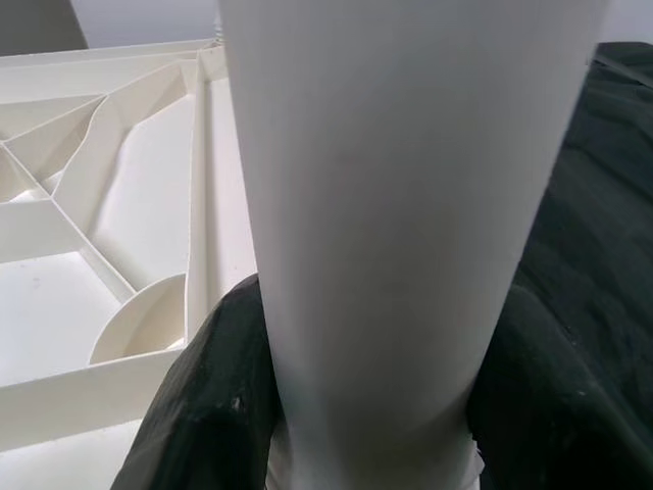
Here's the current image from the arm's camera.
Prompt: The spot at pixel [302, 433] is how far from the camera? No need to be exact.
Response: 67 mm.

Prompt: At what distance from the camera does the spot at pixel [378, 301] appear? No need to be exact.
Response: 51 mm.

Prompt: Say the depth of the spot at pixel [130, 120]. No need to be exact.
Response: 307 mm.

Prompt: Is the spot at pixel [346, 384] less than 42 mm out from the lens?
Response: No.

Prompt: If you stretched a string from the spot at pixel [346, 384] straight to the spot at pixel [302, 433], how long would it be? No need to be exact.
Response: 17 mm.

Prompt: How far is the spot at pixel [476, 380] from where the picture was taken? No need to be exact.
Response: 64 mm.

